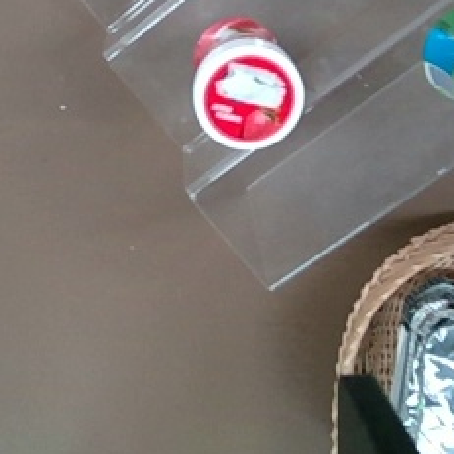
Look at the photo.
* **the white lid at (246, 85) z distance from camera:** 37.3 centimeters
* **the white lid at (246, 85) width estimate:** 5.4 centimeters
